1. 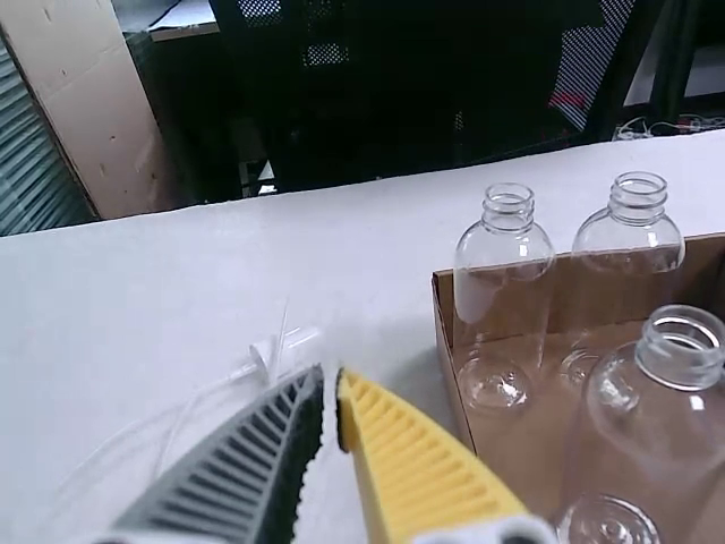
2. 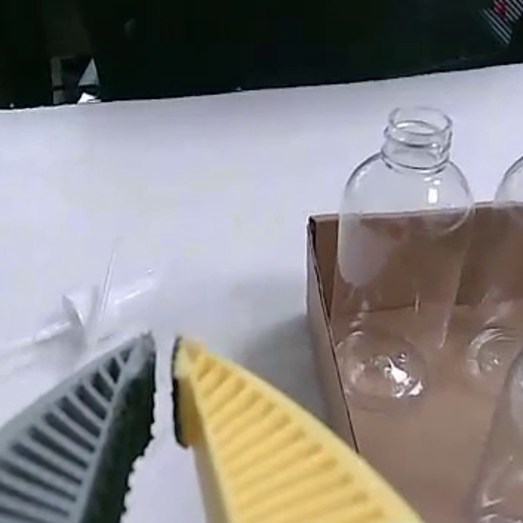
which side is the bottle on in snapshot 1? right
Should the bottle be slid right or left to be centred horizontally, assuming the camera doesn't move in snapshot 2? left
